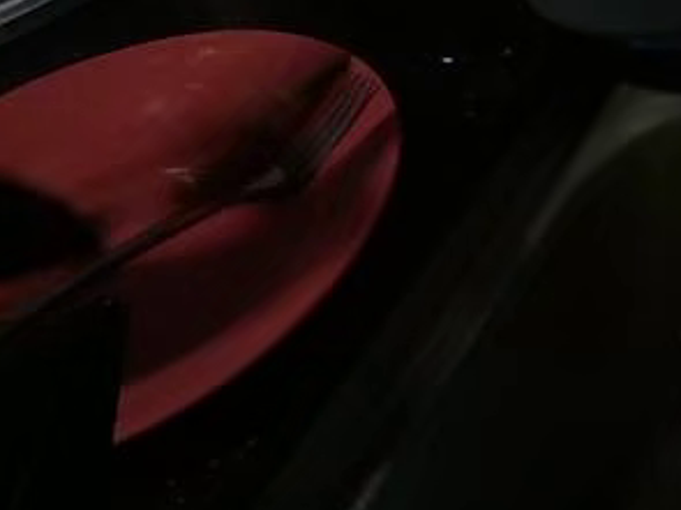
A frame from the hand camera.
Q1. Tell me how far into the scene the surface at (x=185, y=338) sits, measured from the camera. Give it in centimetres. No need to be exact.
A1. The depth is 26 cm.

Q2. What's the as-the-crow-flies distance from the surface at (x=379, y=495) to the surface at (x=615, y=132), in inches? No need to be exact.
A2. 6 in

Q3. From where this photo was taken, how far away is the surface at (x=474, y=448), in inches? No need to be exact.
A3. Depth: 11 in.

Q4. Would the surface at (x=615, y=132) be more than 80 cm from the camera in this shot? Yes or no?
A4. no

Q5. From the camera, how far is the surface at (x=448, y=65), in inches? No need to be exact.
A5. It's roughly 14 in from the lens.

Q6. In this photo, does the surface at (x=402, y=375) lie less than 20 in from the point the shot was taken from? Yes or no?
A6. yes

